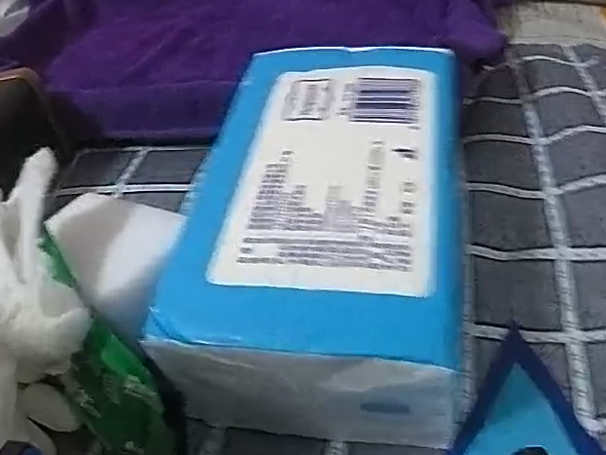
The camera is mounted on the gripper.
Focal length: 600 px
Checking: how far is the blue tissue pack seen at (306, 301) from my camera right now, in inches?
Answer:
6.5in.
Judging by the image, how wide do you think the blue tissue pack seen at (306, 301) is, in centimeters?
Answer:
8.7cm.
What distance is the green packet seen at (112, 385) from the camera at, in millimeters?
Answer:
184mm.
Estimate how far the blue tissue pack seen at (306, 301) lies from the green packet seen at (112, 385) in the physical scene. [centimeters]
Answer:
6.9cm.
